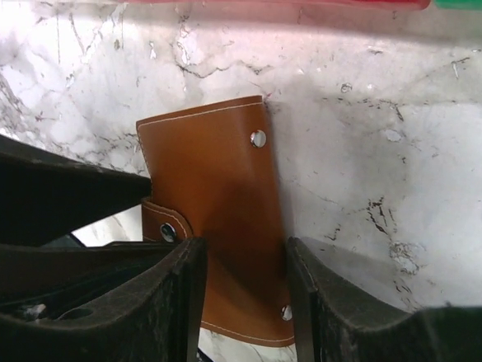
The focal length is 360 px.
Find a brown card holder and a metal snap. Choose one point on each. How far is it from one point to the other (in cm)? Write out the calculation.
Brown card holder: at (206, 143), depth ≈ 14.7 cm
Metal snap: at (259, 135), depth ≈ 14.0 cm
Offset in the image plane ≈ 2.2 cm
Depth offset = 14.7 - 14.0 = 0.7 cm
Straight-line distance = sqrt(offset in the image plane^2 + depth offset^2) = sqrt(2.2^2 + 0.7^2) = 2.3 cm
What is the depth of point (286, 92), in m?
0.139
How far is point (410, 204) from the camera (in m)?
0.120
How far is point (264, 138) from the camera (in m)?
0.142
